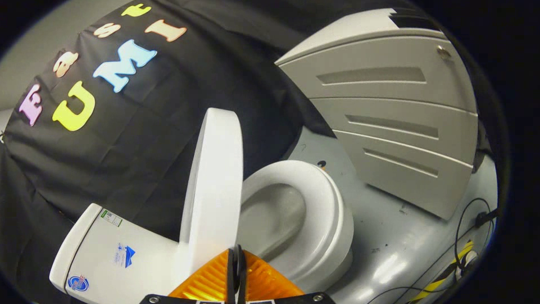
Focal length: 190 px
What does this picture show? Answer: A fisheye view from a gripper with orange fingers shows a white toilet with its lid raised, beside a drawer cabinet and in front of a black cloth with colourful letters.
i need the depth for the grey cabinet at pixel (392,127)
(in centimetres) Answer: 26.4 cm.
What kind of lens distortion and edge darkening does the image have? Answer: Fisheye curvature with black corners
